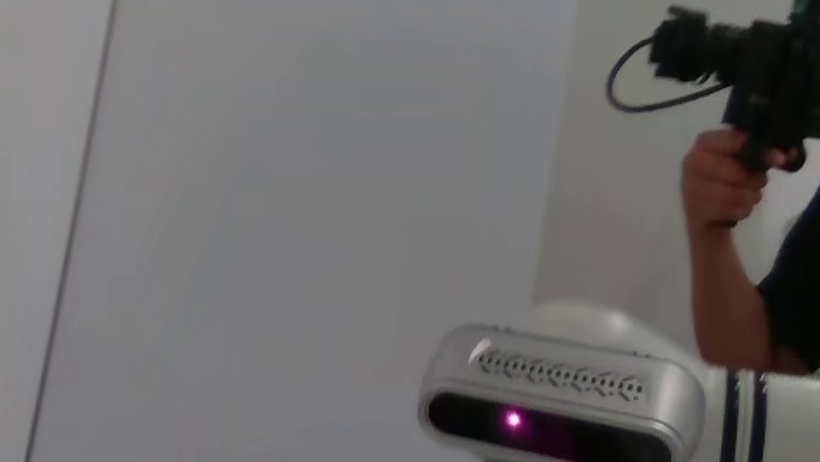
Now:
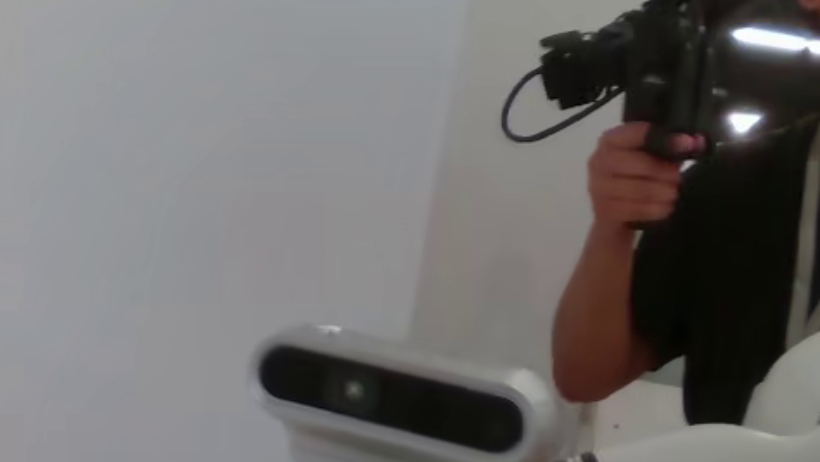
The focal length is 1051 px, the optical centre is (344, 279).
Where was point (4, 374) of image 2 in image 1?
[152, 404]
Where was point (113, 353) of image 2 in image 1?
[247, 382]
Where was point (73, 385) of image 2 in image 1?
[213, 412]
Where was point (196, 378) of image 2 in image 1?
[323, 402]
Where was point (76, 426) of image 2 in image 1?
[217, 450]
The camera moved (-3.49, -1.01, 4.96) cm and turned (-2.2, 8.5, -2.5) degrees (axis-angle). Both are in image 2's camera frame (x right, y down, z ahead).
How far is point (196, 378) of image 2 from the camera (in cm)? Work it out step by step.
Match in image 1: (323, 402)
Lens distortion: small
With the camera's turn undone = (323, 402) rotated by (2.2, -8.5, 2.5) degrees = (161, 358)
Disparity in x = 161 - 196 = -35 px
Pixels from centre = 161 - 344 = -183 px
Depth = (focal length * move right - pixels from centre * move ahead) / disparity = (1051 * (-3.49) - (-183) * 4.96) / (-35) = (-3667.99 - (-907.68)) / (-35) = -2760.31 / (-35) = 78.9 cm
